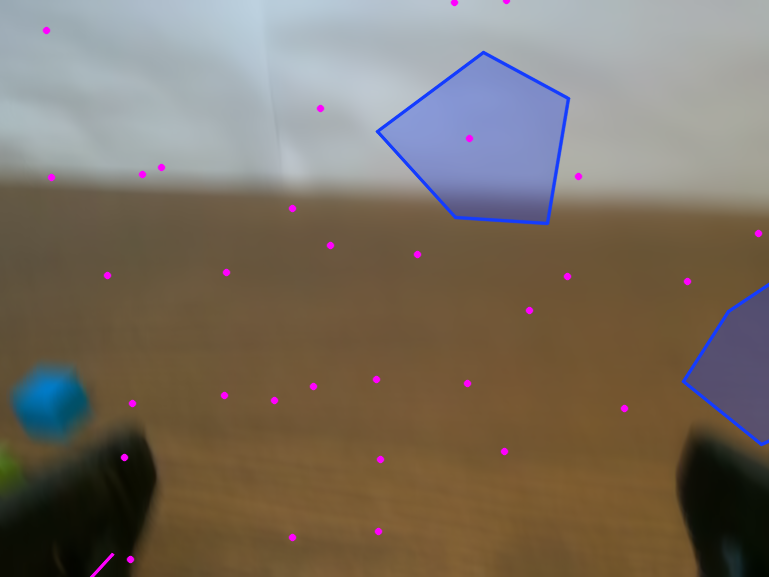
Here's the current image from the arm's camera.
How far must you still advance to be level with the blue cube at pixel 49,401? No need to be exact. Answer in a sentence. The blue cube at pixel 49,401 lies ahead of the gripper tips, along the gripper axis, by 171 mm.
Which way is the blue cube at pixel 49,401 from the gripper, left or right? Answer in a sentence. With the gripper as reference, the blue cube at pixel 49,401 sits to the left.
